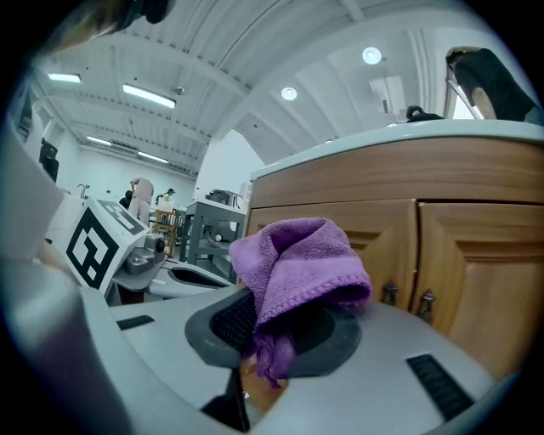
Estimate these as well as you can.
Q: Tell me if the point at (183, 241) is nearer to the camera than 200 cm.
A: yep
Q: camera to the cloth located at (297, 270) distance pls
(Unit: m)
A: about 0.077 m
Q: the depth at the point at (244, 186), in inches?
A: about 154.3 in
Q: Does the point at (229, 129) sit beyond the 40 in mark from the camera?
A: yep
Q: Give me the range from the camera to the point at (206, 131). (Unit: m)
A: about 2.827 m
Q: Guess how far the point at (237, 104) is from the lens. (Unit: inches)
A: about 73.4 in
